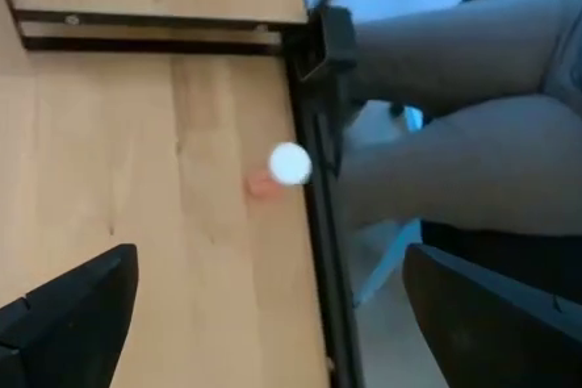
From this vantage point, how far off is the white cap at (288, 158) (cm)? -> about 26.3 cm
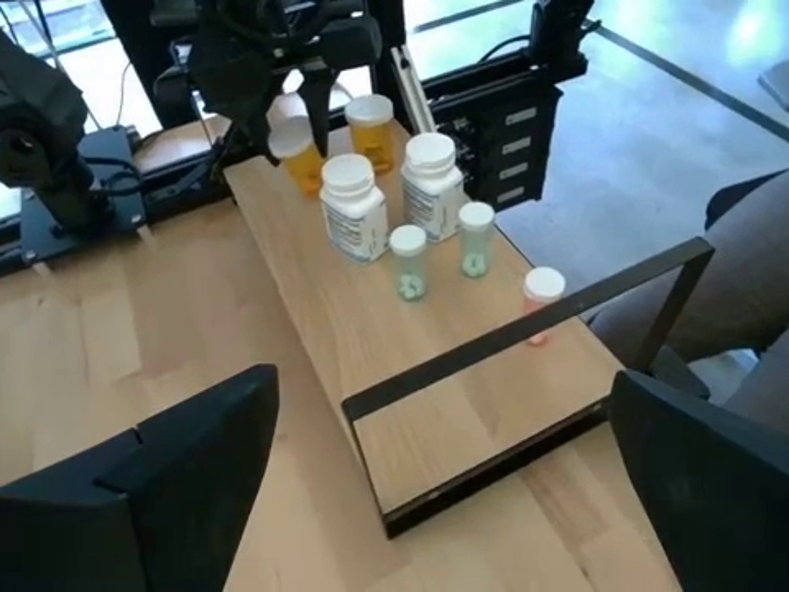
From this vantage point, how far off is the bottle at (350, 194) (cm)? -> about 40.7 cm
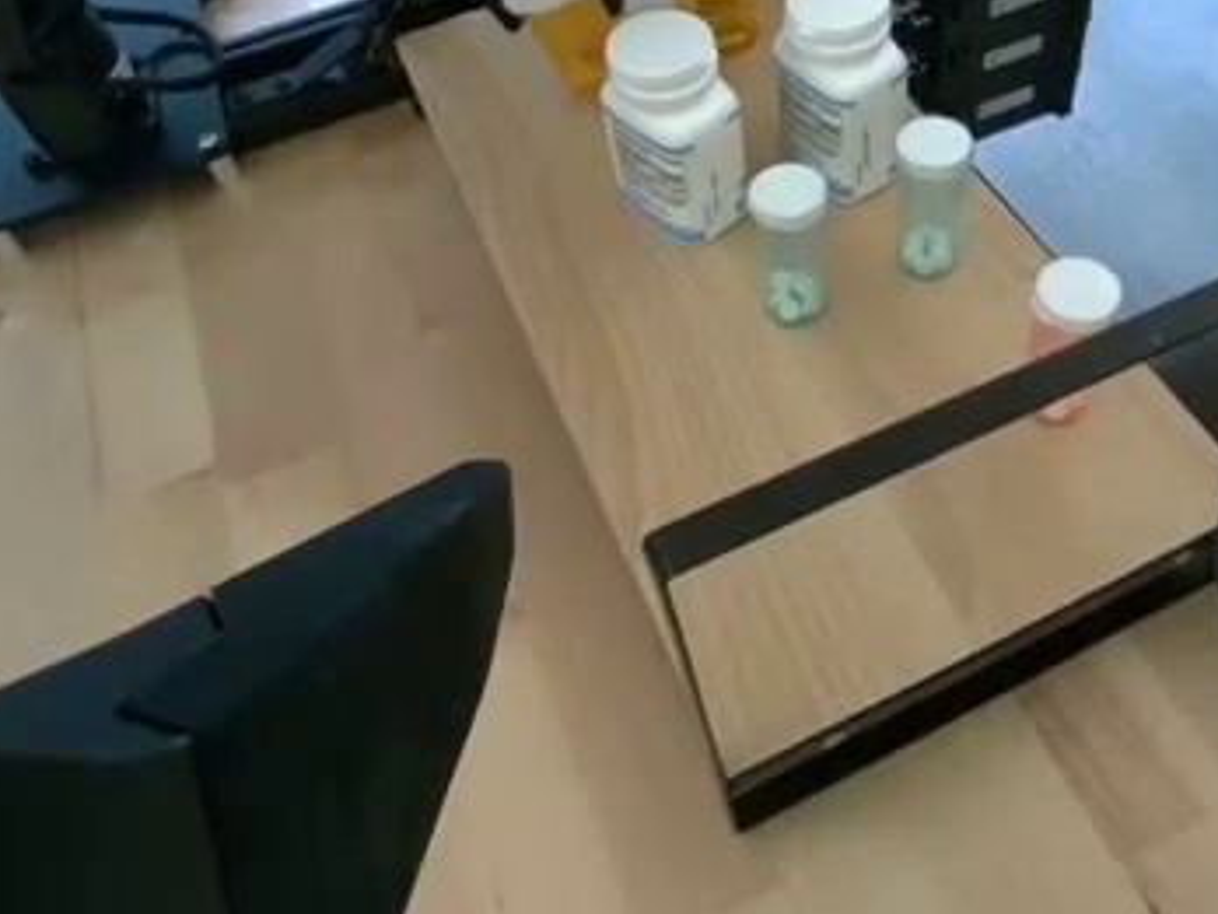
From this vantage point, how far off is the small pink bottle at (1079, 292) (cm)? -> about 35.3 cm
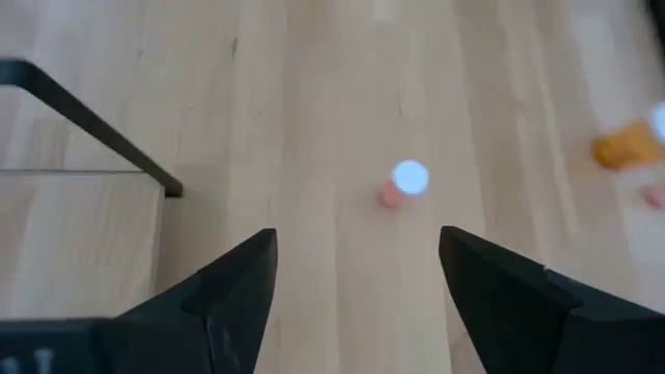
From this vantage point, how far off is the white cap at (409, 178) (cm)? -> about 25.4 cm
